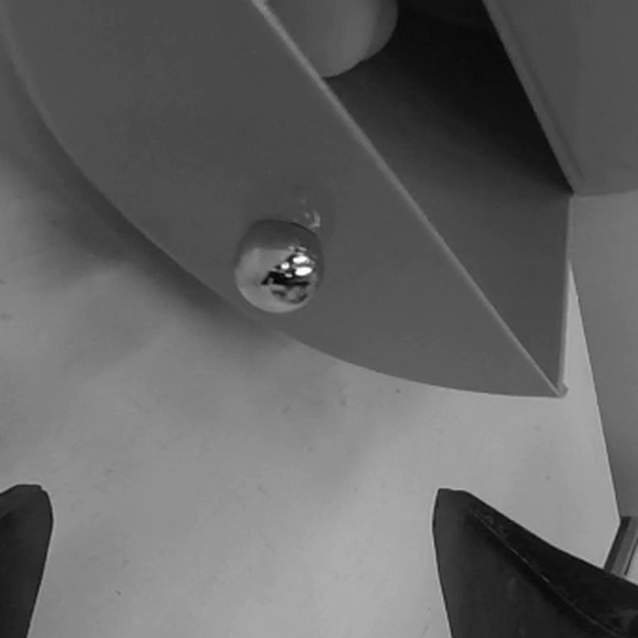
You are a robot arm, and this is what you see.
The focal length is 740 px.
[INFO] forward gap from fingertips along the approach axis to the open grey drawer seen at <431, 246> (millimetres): 64
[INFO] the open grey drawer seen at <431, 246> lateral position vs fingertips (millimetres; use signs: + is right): 45
